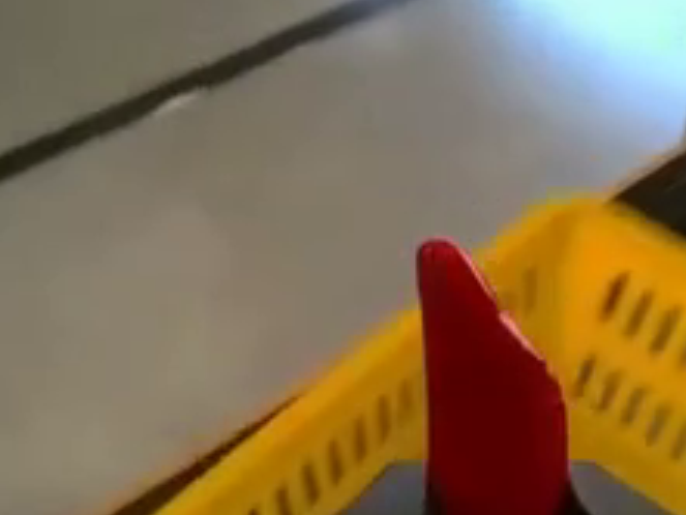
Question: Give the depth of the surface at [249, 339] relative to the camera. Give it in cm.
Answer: 147.3 centimetres.

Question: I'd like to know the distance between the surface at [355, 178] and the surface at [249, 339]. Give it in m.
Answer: 0.391 metres.

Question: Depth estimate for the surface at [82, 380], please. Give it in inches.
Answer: 56.4 inches.

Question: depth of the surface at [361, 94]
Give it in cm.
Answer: 190.7 centimetres.

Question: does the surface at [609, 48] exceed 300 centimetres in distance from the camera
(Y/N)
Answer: N.

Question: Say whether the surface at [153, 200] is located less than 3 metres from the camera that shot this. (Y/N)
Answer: Y.

